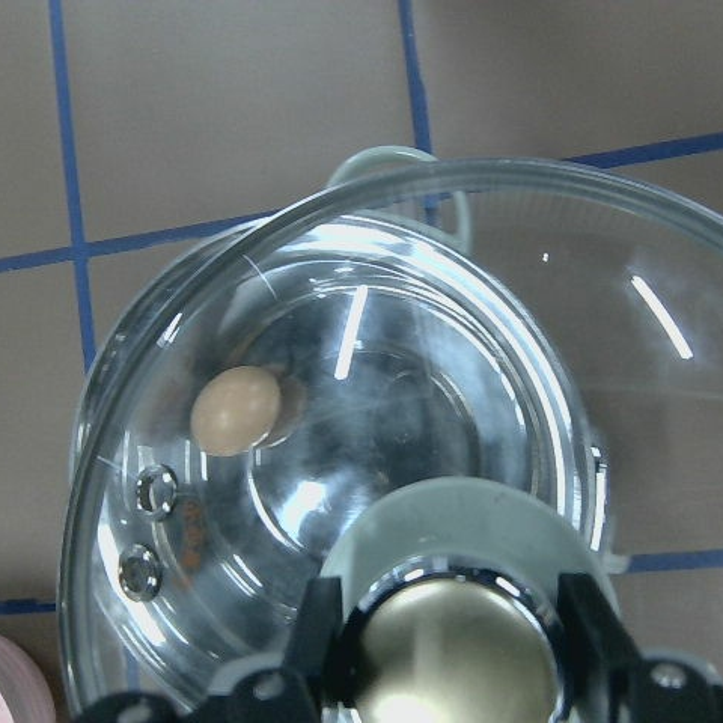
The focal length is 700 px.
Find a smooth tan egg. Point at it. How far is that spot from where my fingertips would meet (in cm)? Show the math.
Where the fingertips would meet: at (449, 618), depth ≈ 16.0 cm
Smooth tan egg: at (237, 407), depth ≈ 24.6 cm
Forward = object depth − fingertip depth = 24.6 − 16.0 = 8.6 cm
Right of the fingertips ≈ -6.9 cm
Down from the fingertips ≈ -4.2 cm
Total distance = √(forward² + right² + down²) = √(8.6² + (-6.9)² + (-4.2)²) = 11.8 cm
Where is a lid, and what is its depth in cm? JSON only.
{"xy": [601, 377], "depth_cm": 40.8}
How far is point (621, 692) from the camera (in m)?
0.115
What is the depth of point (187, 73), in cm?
46.0
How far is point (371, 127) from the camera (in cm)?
43.7
